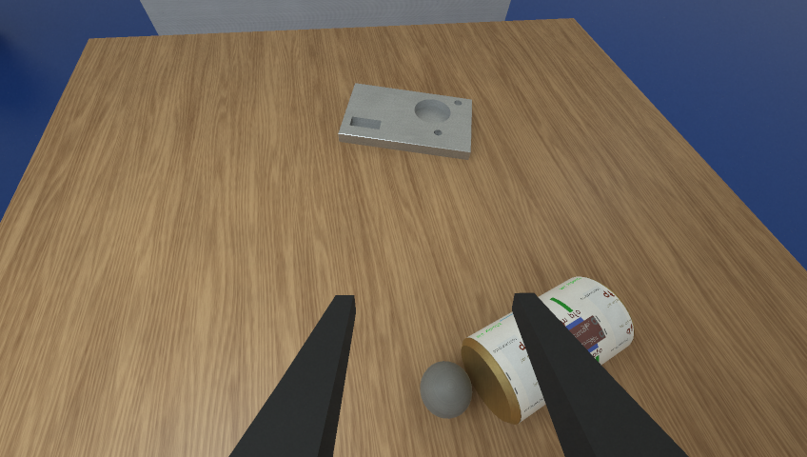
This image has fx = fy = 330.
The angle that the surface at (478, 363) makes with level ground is 90 deg.
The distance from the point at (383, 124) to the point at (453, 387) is 0.31 m.
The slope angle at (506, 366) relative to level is 3 deg.
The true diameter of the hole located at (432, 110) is 0.05 m.
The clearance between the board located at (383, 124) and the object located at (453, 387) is 0.24 m.
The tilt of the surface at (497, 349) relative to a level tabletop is 24 deg.
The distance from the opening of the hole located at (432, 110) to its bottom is 0.01 m.
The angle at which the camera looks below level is 58 deg.
